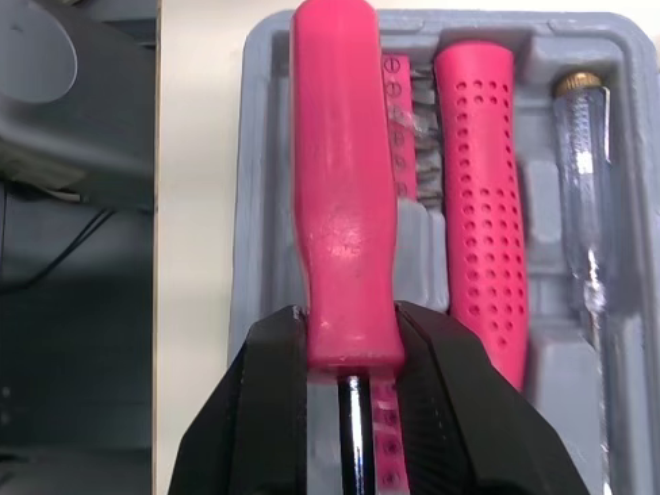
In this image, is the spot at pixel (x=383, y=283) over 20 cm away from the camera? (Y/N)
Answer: N.
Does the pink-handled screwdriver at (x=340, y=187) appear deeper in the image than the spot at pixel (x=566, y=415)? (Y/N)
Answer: N.
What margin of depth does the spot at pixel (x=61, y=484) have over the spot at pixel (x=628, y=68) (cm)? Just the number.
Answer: 6.7
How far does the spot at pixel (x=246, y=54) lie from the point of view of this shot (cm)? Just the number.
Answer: 15.6
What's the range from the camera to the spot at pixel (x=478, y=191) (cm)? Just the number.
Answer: 14.9
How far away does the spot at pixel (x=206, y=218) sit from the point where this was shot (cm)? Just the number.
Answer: 16.4
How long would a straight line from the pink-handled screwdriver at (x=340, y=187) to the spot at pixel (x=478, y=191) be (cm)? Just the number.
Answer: 6.7
